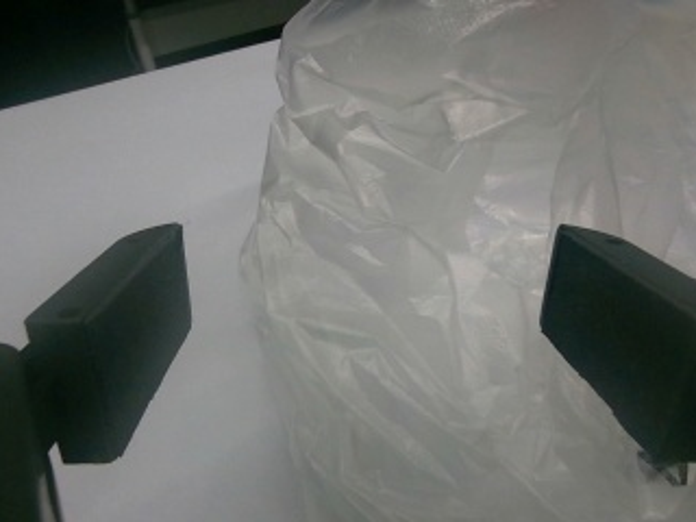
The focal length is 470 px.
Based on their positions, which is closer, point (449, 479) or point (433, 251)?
point (449, 479)

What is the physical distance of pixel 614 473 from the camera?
164 mm

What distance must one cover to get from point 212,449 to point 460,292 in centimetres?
13.1

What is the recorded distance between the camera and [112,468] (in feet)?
0.59

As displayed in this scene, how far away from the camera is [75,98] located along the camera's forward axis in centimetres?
39.1

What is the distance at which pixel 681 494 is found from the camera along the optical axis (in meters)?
0.16

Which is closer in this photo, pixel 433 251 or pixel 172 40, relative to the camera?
pixel 433 251

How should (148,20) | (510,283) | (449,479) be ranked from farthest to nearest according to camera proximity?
(148,20) → (510,283) → (449,479)

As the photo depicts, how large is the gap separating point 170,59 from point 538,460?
1229 millimetres

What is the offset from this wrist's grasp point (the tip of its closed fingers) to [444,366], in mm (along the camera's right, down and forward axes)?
(39, 49, 94)

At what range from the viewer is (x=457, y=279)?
23.7 centimetres

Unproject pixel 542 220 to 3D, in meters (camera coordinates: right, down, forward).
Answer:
(0.109, -0.022, 0.266)

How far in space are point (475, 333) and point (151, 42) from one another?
118.2 cm

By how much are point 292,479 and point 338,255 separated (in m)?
0.11

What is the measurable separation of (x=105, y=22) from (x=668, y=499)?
1.54 meters

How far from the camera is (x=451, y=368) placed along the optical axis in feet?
0.66

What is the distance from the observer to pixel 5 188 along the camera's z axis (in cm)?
30.3

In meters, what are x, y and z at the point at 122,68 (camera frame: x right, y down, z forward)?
(-0.650, -0.556, 1.339)

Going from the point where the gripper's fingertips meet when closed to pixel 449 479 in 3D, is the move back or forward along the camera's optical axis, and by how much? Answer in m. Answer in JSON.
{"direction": "forward", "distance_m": 0.061}

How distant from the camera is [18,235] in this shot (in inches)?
10.59

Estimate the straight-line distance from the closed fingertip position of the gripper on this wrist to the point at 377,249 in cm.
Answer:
14.0

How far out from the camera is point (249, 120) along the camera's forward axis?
362mm

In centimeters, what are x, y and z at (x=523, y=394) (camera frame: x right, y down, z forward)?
(7.0, 5.4, 19.0)

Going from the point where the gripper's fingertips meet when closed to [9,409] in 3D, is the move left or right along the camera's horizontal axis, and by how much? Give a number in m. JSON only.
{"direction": "left", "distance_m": 0.043}

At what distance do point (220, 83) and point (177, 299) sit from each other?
35.7 cm

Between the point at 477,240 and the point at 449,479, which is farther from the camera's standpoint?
the point at 477,240

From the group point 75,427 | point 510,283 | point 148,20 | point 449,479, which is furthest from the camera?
point 148,20
